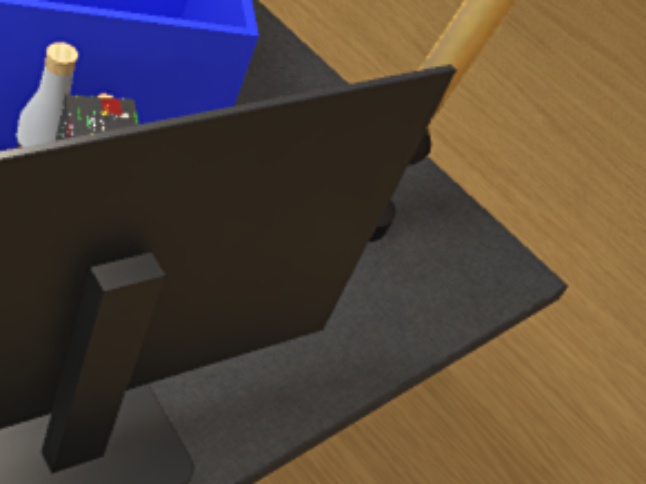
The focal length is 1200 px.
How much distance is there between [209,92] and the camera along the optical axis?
4.425ft

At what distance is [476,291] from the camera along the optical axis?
4.802 feet

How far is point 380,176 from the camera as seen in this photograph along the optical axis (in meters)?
1.071

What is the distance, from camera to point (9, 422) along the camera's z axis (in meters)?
1.042

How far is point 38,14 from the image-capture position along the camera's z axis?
1227 mm

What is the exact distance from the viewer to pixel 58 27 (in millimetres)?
1244

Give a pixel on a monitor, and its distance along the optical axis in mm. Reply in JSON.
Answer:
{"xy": [63, 296], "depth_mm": 939}

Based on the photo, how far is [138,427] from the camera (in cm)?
116.6

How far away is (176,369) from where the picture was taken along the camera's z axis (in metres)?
1.137
